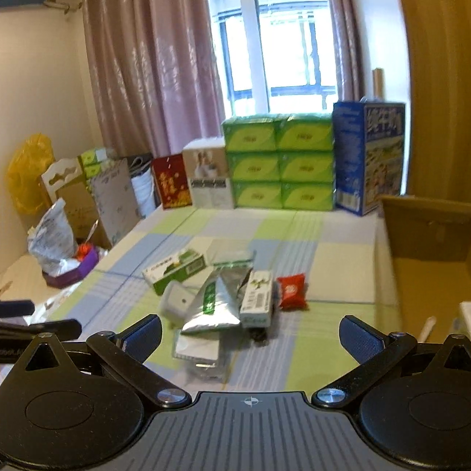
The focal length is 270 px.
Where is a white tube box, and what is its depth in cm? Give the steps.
Pixel: (259, 297)
Opposite edges: (243, 297), (274, 303)
Apparent size = sqrt((274 - 243)^2 + (303 - 297)^2) = 32 px
True size ≈ 4.5 cm
Depth = focal length * true size / apparent size = 270 * 4.5 / 32 = 38.0 cm
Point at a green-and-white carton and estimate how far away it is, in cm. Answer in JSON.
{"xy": [174, 270], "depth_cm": 49.5}
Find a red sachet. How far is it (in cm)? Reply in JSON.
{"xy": [292, 291], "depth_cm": 42.4}
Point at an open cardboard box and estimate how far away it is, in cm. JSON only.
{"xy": [434, 255], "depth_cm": 44.6}
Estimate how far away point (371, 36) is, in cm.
82.4
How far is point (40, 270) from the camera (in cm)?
113.7
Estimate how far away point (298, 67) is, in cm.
256.3
